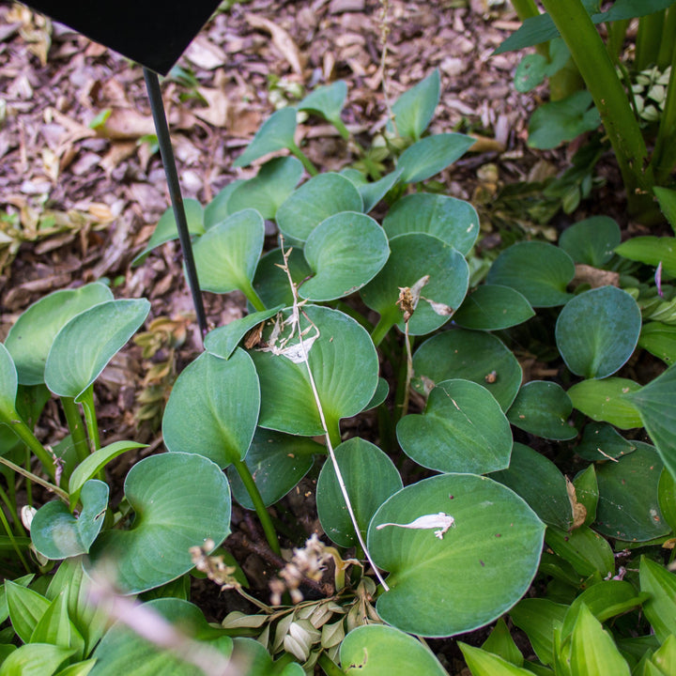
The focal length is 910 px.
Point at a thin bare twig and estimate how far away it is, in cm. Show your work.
Location: (322, 414)
Edge pixels: (280, 237), (384, 589)
Apparent size = √((384 − 280)² + (589 − 237)²) = 367 px
True size ≈ 16.8 cm
Distance from the camera = focal length × true size / apparent size = 910 × 16.8 / 367 = 41.7 cm
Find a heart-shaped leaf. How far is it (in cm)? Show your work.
Location: (454, 555)
Edge pixels: (377, 600), (531, 510)
Apparent size = √((531 − 377)² + (600 − 510)²) = 178 px
True size ≈ 7.0 cm
Distance from the camera = focal length × true size / apparent size = 910 × 7.0 / 178 = 35.8 cm
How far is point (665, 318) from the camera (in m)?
0.455
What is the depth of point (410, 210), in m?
0.482
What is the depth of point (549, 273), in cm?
48.9
